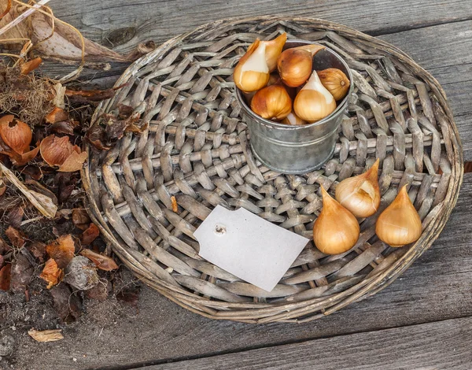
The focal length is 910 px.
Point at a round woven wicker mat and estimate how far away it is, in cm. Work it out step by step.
Position in the image: (234, 178)
Endpoints: (86, 184), (460, 153)
Span in the image = sqrt((460 - 86)^2 + (184 - 153)^2) = 375 px
Real span: about 32.7 cm
Depth = focal length * real span / span in the image = 910 * 32.7 / 375 = 79.4 cm
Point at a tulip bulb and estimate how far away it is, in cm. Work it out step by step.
Position in the image: (334, 227)
Endpoints: (322, 186), (339, 253)
Span in the image = sqrt((339 - 322)^2 + (253 - 186)^2) = 69 px
Real span: about 5.4 cm
Depth = focal length * real span / span in the image = 910 * 5.4 / 69 = 71.2 cm
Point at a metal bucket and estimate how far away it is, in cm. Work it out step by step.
Position in the image: (298, 138)
Endpoints: (273, 169), (341, 57)
Span in the image = sqrt((341 - 273)^2 + (169 - 57)^2) = 131 px
Real span: about 10.8 cm
Depth = focal length * real span / span in the image = 910 * 10.8 / 131 = 75.0 cm
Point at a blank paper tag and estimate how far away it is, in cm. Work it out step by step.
Position in the image: (248, 246)
Endpoints: (197, 228), (293, 262)
Span in the image = sqrt((293 - 197)^2 + (262 - 228)^2) = 102 px
Real span: about 8.4 cm
Depth = focal length * real span / span in the image = 910 * 8.4 / 102 = 74.9 cm
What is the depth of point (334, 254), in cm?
74.4
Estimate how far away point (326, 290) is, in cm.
72.8
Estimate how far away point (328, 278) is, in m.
0.743
